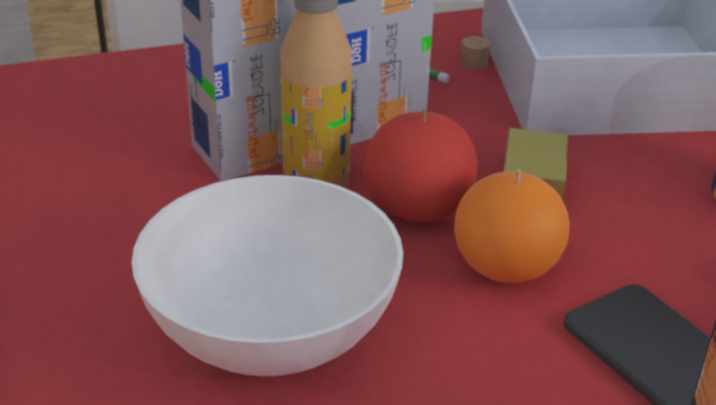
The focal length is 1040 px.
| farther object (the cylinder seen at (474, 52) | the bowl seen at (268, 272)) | cylinder |
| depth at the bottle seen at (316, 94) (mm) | 726 |
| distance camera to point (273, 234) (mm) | 697 |
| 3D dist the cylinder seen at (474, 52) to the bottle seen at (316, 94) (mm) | 259 |
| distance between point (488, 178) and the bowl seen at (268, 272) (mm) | 159 |
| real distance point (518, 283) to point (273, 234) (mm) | 167 |
